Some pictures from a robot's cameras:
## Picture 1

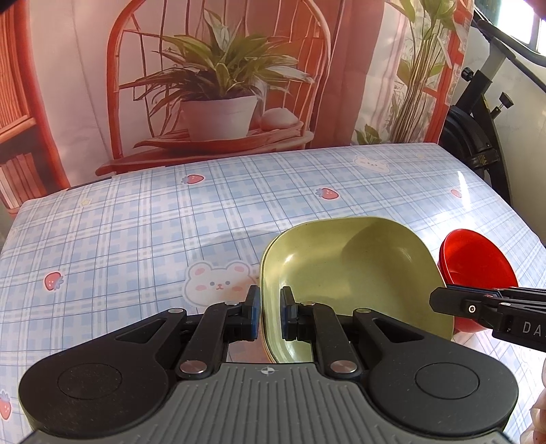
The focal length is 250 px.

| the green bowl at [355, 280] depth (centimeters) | 20.0 |
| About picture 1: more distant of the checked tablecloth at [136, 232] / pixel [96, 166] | pixel [96, 166] |
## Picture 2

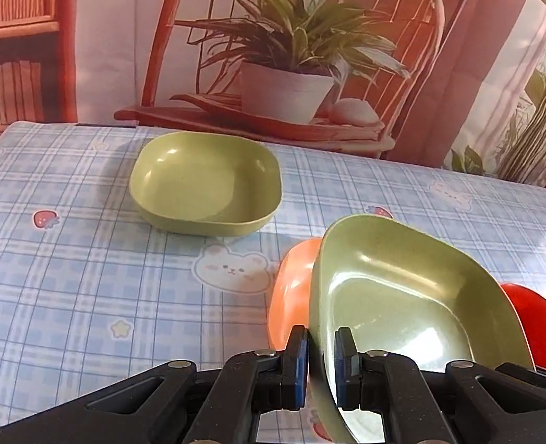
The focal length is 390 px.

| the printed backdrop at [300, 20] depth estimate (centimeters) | 49.0 |
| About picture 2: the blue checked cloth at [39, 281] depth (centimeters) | 28.3 |
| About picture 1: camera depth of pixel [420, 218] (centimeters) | 31.7 |
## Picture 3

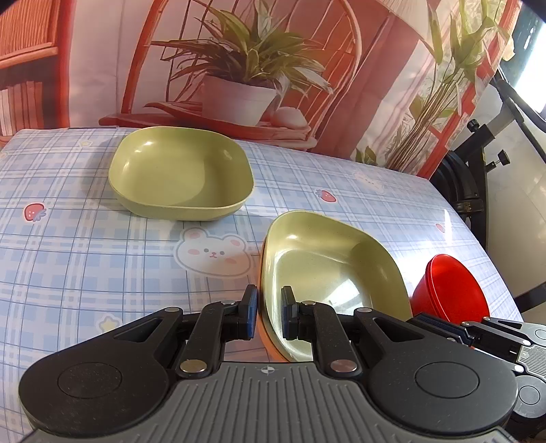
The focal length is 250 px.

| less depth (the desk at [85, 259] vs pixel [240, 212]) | desk at [85, 259] |
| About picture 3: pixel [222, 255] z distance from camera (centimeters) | 22.2 |
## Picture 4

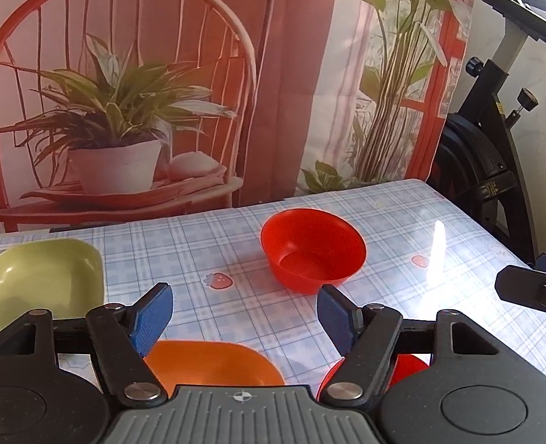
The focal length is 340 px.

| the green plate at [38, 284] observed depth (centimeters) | 31.2 |
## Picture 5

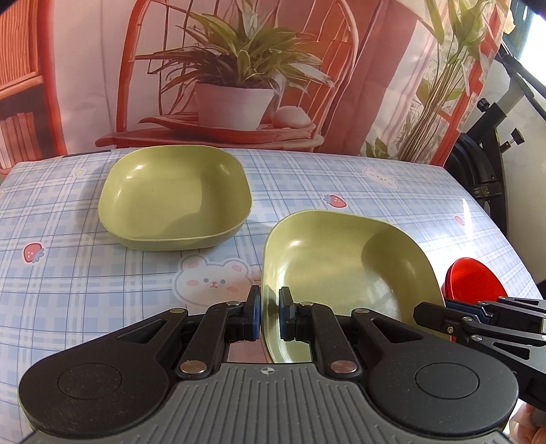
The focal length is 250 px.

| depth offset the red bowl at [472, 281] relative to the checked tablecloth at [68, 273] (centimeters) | 4.5 |
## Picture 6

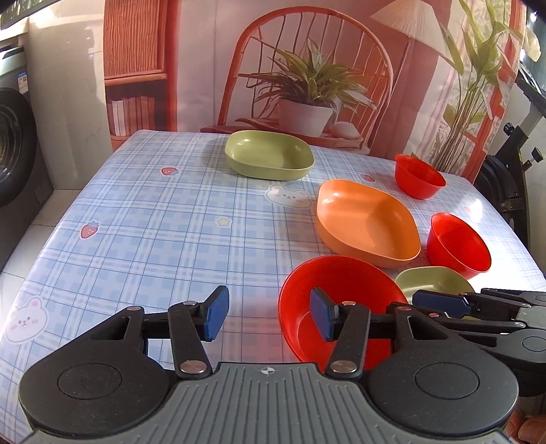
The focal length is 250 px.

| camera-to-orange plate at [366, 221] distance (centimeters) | 35.2 |
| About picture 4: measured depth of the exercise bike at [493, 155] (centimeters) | 72.5 |
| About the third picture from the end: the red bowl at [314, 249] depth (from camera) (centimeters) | 41.8 |
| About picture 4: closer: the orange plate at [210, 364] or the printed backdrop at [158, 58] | orange plate |
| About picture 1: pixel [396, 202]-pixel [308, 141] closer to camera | pixel [396, 202] |
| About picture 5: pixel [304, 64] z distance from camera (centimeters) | 38.5 |
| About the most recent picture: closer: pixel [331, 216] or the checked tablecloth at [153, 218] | checked tablecloth at [153, 218] |
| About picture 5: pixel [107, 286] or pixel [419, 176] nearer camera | pixel [107, 286] |
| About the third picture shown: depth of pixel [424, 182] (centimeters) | 57.4 |
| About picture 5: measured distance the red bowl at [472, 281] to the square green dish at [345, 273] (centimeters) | 17.6 |
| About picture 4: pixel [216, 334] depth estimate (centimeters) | 32.2 |
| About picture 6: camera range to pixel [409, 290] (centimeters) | 25.2 |
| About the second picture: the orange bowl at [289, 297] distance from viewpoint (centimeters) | 30.7 |
